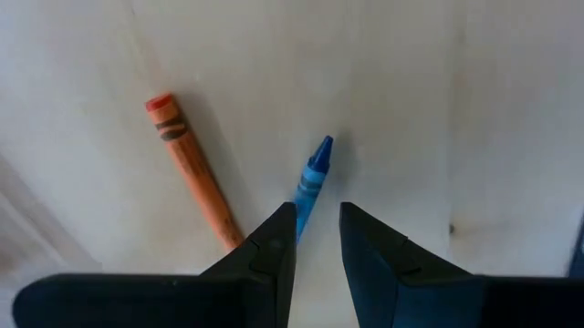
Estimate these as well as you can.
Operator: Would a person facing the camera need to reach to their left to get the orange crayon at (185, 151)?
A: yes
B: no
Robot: B: no
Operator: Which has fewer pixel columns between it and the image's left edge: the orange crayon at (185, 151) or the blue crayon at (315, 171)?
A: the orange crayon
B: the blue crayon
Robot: A: the orange crayon
